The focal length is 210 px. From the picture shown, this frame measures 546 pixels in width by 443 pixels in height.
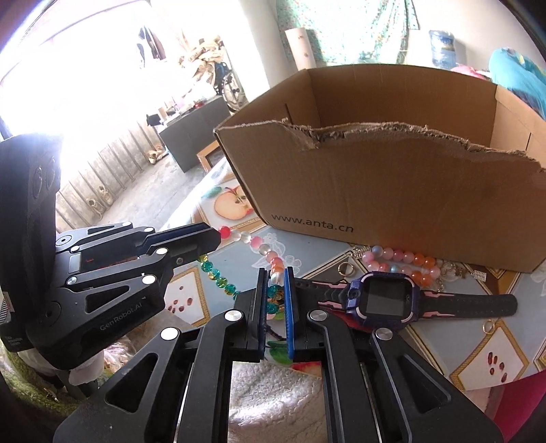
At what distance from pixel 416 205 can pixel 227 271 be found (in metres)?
0.176

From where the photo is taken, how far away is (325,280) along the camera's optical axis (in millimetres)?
169

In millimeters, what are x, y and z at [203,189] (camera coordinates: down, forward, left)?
(-53, 308, 117)

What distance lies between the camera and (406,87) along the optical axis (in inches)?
8.23

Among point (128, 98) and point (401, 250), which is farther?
point (128, 98)

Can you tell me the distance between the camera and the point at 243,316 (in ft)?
0.261

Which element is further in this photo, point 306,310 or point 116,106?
point 116,106

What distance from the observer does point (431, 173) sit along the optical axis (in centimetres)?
9.0

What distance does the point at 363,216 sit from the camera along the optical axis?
144 mm

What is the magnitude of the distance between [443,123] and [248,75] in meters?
1.953

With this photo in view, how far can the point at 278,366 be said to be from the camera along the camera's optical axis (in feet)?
0.442

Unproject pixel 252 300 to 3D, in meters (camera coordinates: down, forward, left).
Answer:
(0.037, 0.095, 0.013)

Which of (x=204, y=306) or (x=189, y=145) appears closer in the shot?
(x=204, y=306)

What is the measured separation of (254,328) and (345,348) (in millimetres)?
37

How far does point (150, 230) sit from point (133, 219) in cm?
159.5

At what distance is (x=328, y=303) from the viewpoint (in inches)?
5.92

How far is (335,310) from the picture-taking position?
145 millimetres

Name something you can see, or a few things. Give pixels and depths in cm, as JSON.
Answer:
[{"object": "purple-cased watch", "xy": [385, 300], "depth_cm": 12.8}, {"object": "open brown cardboard box", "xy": [392, 204], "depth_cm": 12.3}]
